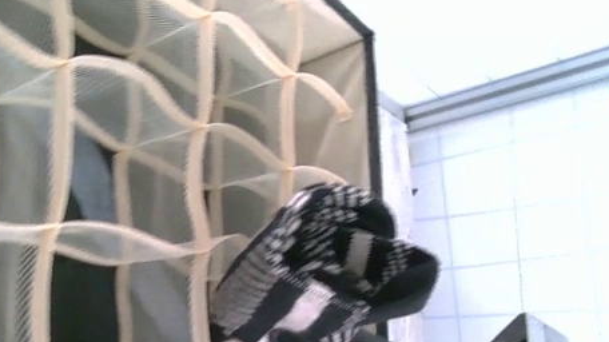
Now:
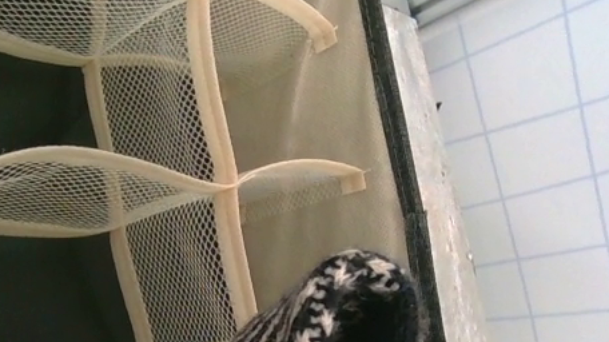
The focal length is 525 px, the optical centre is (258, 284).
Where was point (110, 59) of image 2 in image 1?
[231, 100]
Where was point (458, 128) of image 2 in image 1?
[427, 210]
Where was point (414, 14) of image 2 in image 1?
[407, 121]
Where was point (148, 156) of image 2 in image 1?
[243, 153]
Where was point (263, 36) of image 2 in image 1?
[311, 107]
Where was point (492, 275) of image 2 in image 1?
[436, 326]
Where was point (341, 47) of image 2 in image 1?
[352, 121]
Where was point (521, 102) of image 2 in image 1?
[474, 198]
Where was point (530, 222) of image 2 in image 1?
[470, 288]
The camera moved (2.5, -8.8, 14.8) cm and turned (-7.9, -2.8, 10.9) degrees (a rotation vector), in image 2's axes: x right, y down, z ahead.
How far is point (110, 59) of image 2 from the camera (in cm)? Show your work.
Same point in image 1: (231, 100)
Lens distortion: small
With the camera's turn undone = (231, 100) rotated by (7.9, 2.8, -10.9) degrees = (212, 22)
Parallax in x = 212 - 110 = 102 px
Pixels from centre = 212 - 258 = -46 px
Depth = (focal length × move right - pixels from centre × move ahead) / parallax = (525 × 2.5 - (-46) × 14.8) / 102 = (1312.5 - (-680.8)) / 102 = 1993.3 / 102 = 19.5 cm
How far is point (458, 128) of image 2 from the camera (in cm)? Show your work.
Same point in image 1: (427, 210)
Lens distortion: small
With the camera's turn undone = (427, 210) rotated by (7.9, 2.8, -10.9) degrees = (437, 97)
Parallax in y = 97 - 128 = -31 px
Pixels from centre = 97 - 284 = -187 px
Depth = (focal length × move down - pixels from centre × move ahead) / parallax = (525 × (-8.8) - (-187) × 14.8) / (-31) = (-4620 - (-2767.6)) / (-31) = -1852.4 / (-31) = 59.8 cm
